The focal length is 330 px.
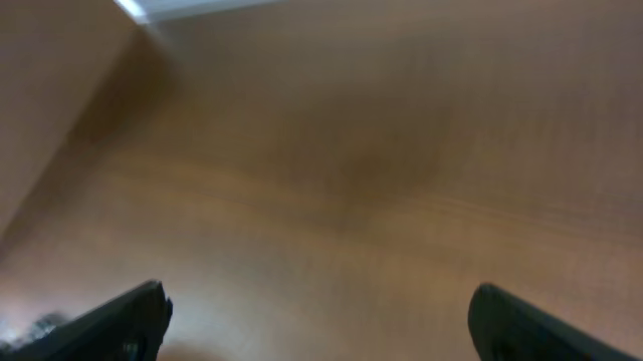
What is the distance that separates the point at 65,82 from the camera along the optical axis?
0.824 meters

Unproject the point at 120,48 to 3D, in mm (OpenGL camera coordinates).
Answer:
(-567, 374, -921)

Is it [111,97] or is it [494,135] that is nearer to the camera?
[494,135]

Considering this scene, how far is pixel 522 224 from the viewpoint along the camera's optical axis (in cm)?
31.3

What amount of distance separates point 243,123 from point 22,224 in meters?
0.608

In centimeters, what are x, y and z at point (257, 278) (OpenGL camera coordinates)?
(-7.7, -12.5, -41.3)

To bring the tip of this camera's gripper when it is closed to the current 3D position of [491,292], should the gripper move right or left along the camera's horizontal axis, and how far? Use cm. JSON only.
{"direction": "right", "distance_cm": 4.6}

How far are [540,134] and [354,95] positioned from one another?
0.778 ft

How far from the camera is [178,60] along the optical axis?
749 millimetres

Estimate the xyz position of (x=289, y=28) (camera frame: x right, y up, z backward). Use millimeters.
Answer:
(-54, 286, -614)

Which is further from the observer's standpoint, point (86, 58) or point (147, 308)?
point (86, 58)

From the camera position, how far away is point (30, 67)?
764 millimetres

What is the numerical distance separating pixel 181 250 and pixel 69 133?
1.954 ft

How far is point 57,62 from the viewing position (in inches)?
31.69

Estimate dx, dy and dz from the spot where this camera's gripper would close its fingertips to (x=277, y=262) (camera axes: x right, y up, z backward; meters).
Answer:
(-0.051, -0.069, -0.315)

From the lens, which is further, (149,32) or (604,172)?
(149,32)

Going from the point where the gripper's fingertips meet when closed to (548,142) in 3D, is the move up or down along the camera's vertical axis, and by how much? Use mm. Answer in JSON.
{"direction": "up", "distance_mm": 73}

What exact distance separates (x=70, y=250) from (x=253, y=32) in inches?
21.70

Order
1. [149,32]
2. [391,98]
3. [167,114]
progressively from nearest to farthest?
[391,98]
[167,114]
[149,32]

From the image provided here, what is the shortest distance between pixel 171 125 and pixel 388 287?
523 millimetres

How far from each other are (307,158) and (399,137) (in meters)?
0.129

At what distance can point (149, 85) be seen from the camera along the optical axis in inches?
29.86

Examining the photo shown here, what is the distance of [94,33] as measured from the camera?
865 millimetres

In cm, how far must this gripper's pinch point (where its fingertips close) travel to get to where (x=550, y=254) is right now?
29.1

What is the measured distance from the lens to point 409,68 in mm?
452

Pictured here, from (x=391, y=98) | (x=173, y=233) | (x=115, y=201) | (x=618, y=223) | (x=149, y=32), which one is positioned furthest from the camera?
(x=149, y=32)

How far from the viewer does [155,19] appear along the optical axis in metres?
0.912
